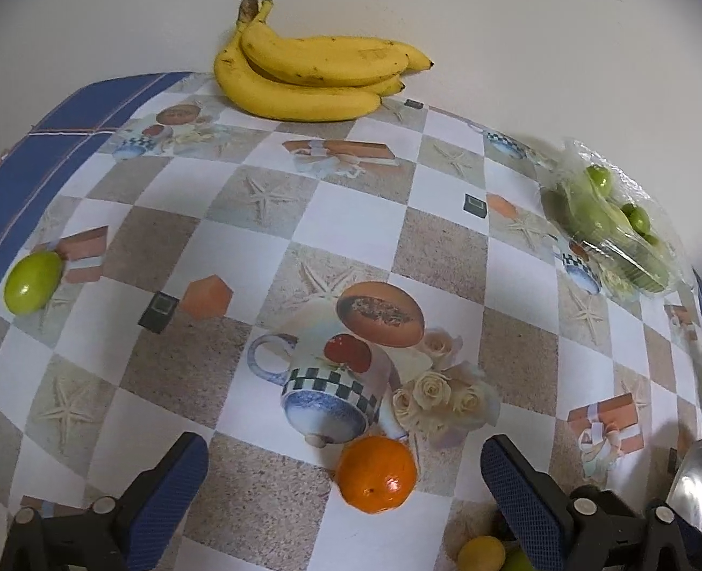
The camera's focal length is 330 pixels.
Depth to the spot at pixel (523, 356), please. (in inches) 7.7
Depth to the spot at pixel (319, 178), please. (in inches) 9.7
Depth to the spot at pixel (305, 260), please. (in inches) 8.1
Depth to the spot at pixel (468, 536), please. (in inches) 5.3
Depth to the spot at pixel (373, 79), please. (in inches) 10.7
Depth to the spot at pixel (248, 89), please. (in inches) 10.5
